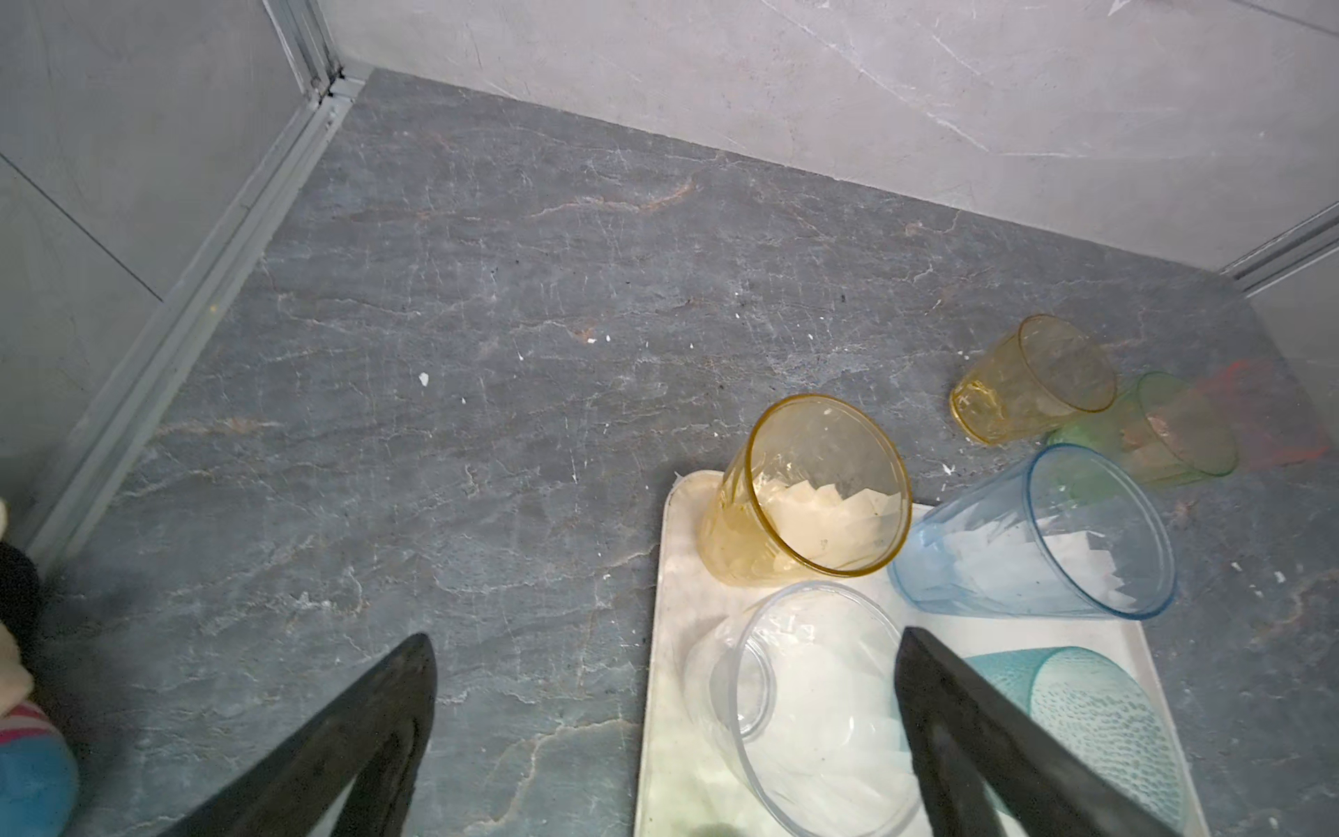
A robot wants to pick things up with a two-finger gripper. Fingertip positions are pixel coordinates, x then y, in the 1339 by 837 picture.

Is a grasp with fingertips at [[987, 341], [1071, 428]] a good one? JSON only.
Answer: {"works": true}

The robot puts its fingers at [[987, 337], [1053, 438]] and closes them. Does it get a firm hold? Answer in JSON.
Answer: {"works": true}

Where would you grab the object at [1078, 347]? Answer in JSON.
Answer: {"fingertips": [[992, 338], [1068, 432]]}

